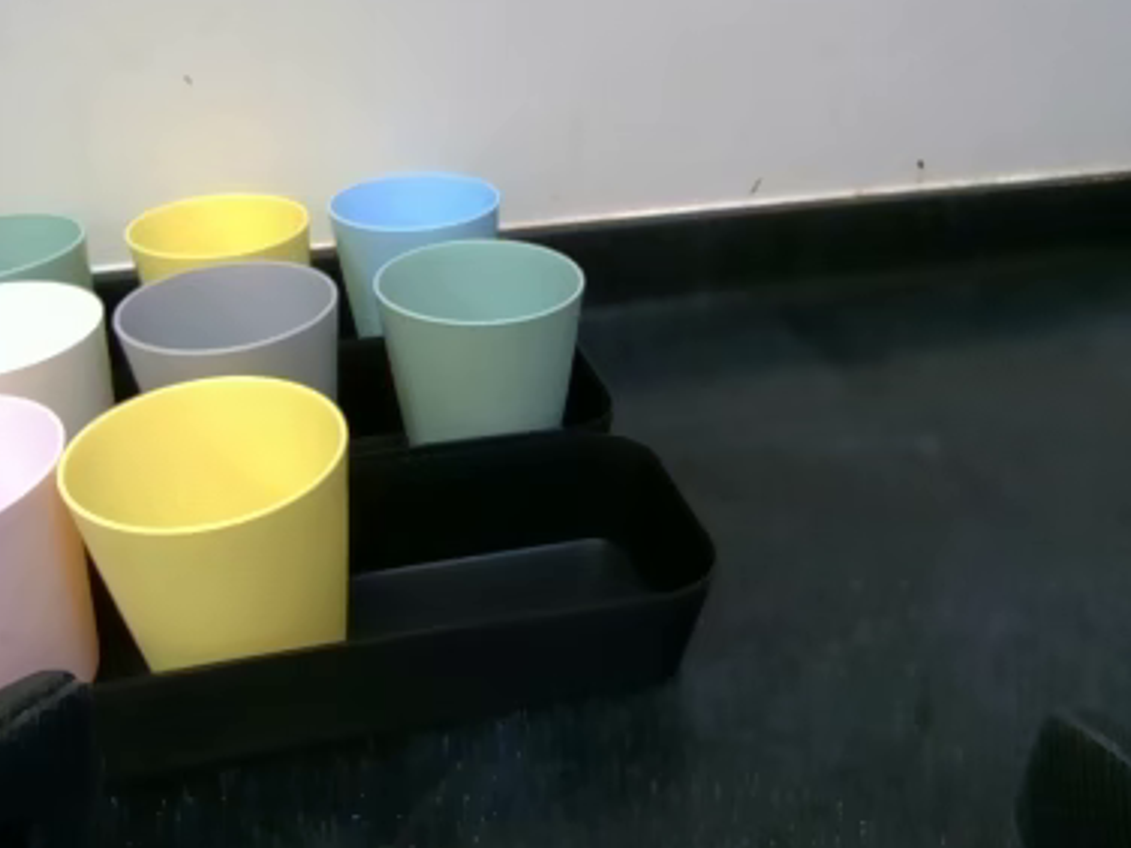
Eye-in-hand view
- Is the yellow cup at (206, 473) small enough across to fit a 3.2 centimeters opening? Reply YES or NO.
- NO
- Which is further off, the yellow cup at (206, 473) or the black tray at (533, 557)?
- Probably the black tray.
